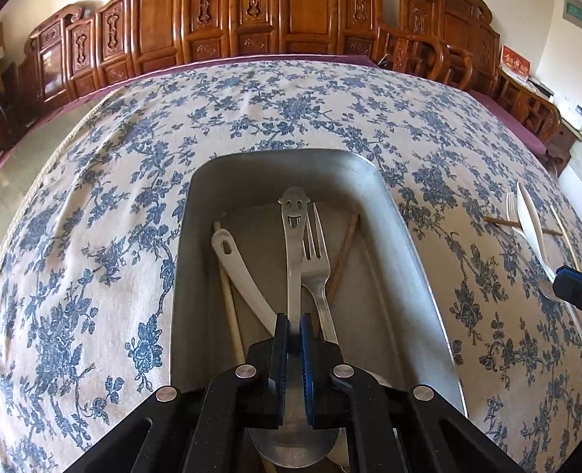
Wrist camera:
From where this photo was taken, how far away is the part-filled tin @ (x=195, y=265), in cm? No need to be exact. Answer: 14cm
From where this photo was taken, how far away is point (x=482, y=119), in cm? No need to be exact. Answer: 42cm
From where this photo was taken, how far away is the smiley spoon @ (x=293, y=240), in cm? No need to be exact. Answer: 16cm
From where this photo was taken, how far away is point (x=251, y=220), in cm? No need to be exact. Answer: 20cm
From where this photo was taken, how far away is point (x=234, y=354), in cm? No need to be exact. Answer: 14cm
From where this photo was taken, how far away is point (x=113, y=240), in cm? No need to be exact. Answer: 19cm
